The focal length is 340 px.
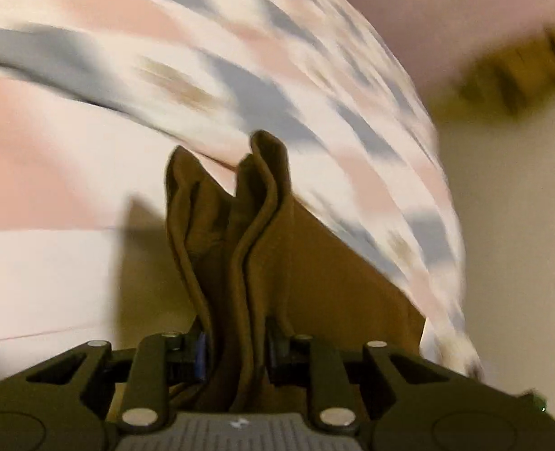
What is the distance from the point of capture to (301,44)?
0.544 metres

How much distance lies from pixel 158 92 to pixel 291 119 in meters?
0.192

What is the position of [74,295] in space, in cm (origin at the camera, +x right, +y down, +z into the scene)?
(-11.4, 3.8, 16.4)

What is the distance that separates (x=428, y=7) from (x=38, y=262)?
1992 mm

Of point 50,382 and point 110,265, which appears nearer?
point 50,382

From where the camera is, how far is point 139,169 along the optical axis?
0.227 meters

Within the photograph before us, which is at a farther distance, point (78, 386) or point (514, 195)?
point (514, 195)

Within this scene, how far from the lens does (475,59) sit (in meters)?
1.604

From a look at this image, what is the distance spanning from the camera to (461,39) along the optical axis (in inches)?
60.23

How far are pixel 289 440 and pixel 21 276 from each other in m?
0.166

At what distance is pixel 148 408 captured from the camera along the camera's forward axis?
0.201 feet

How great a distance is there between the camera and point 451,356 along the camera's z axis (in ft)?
1.981

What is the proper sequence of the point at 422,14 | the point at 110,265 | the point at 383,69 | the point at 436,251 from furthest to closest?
1. the point at 422,14
2. the point at 383,69
3. the point at 436,251
4. the point at 110,265

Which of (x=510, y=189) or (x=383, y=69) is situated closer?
(x=383, y=69)

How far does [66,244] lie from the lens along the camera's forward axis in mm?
170

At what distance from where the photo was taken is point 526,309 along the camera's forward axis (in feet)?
4.325

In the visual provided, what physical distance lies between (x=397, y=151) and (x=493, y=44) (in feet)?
5.196

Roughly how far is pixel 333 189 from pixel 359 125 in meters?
0.214

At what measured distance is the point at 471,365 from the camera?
0.612m

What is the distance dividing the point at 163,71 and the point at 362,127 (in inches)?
16.40

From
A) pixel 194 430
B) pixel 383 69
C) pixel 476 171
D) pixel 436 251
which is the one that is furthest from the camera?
pixel 476 171

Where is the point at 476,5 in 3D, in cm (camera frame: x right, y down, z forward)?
(111.9, -120.4, 133.0)

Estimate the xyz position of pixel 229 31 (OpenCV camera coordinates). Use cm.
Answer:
(-5.7, -25.9, 39.6)
